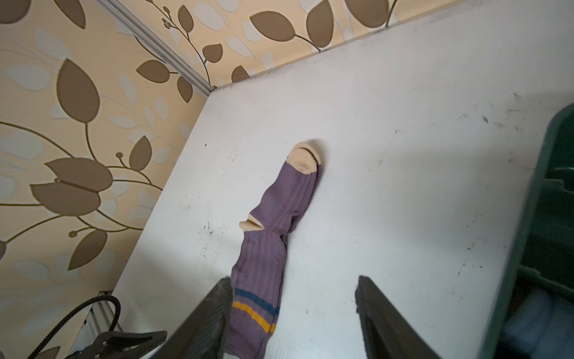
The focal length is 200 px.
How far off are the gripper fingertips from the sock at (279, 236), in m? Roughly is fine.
0.23 metres.
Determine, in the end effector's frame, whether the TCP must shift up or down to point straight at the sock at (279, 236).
Down.
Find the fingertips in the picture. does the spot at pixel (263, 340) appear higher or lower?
Lower.
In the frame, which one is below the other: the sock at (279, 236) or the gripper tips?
The gripper tips.
